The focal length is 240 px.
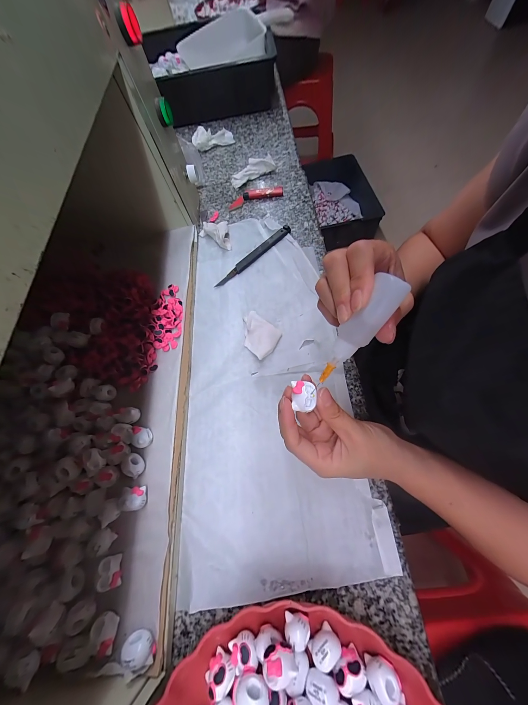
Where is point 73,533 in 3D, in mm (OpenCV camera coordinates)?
(-197, 187, 247)

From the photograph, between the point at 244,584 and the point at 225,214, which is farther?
the point at 225,214

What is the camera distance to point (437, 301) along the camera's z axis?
0.245 m

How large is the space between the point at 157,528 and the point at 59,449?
0.516 feet

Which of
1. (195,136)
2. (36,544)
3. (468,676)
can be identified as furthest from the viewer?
(195,136)

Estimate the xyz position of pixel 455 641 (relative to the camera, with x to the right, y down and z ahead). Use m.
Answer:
(0.303, 0.458, 0.379)

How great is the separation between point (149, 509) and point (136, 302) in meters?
0.274

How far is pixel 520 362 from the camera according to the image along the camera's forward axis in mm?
188

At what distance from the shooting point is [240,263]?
15.62 inches

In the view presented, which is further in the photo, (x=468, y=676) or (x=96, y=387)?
(x=468, y=676)

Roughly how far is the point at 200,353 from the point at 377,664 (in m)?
0.342

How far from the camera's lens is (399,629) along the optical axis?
213 mm

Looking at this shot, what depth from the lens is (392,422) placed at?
31.2cm

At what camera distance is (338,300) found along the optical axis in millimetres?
170

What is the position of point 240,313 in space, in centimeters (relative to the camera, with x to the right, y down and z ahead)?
(-3.6, -5.9, 36.1)

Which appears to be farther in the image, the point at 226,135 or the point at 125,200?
the point at 226,135

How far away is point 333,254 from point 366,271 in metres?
0.026

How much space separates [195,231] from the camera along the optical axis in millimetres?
423

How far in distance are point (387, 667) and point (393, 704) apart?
0.060 ft

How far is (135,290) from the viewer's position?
37.6 cm

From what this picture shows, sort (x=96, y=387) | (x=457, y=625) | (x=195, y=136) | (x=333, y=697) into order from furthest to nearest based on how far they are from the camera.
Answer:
(x=195, y=136) → (x=457, y=625) → (x=96, y=387) → (x=333, y=697)

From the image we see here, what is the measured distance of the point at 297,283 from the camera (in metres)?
0.372

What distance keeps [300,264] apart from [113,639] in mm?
478
